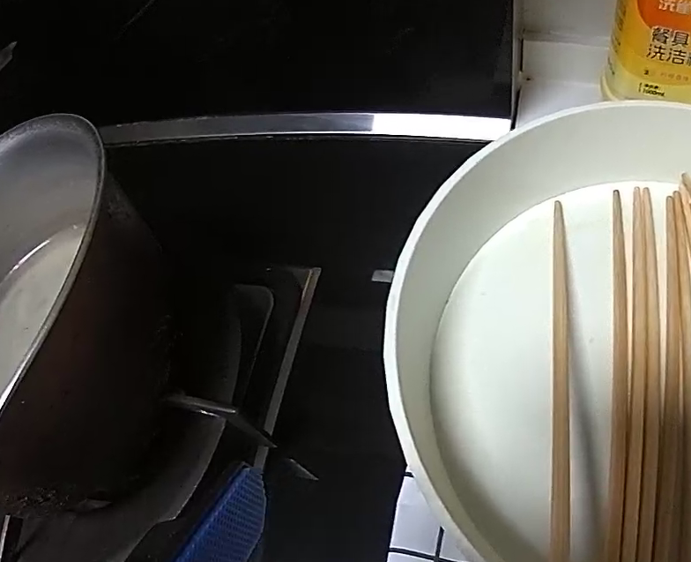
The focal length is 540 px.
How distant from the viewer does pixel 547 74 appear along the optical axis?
40.1 cm

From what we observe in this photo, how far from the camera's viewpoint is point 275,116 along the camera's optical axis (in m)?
0.44

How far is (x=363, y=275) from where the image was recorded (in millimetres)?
337

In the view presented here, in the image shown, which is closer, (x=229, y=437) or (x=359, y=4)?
(x=229, y=437)

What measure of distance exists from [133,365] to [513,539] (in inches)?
7.14

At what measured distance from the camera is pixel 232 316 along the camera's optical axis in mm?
283

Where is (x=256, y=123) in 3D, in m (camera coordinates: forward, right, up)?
(0.445, -0.080, 0.132)

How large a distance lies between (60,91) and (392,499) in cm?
49.5

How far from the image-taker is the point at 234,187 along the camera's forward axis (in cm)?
41.4

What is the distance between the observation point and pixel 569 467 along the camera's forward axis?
219 millimetres

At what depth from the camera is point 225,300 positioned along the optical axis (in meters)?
0.29

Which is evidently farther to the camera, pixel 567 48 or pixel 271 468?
pixel 567 48

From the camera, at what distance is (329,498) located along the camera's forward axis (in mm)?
263

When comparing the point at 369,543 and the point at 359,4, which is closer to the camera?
the point at 369,543

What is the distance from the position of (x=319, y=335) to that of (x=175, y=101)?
27.4 cm

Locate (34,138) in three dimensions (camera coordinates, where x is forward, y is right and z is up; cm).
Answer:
(26.5, -18.2, 8.1)

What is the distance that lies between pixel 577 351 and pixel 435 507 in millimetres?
123
